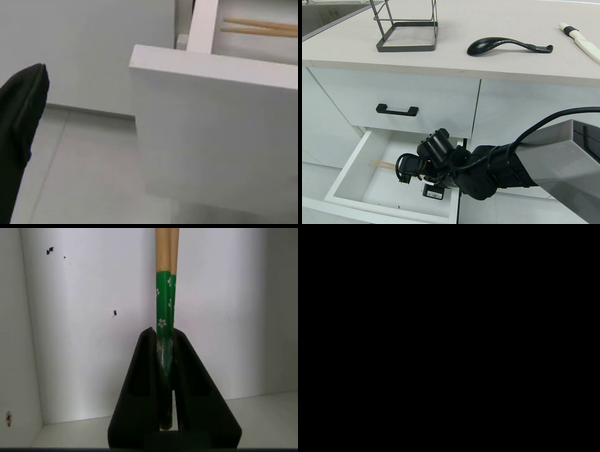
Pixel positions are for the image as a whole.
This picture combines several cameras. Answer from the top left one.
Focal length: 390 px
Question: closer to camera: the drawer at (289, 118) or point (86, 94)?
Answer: The drawer at (289, 118)

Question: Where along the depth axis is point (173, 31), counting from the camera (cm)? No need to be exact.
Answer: 47 centimeters

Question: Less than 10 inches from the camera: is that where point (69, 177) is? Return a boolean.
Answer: False

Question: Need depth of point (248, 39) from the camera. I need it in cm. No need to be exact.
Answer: 45 centimeters

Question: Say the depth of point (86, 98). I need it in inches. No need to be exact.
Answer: 25 inches

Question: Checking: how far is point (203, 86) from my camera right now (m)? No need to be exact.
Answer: 0.22 meters

